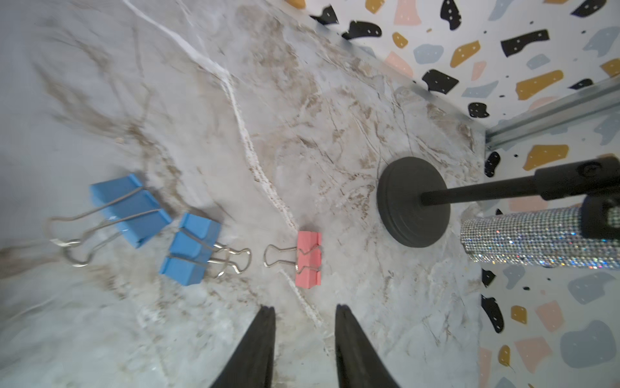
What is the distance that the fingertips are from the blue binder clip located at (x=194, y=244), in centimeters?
12.4cm.
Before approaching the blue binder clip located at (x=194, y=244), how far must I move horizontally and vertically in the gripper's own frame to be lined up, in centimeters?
Left by 9.2cm and down by 2.7cm.
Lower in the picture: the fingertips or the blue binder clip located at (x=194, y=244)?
The fingertips.
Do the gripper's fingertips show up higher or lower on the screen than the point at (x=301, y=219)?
Lower.
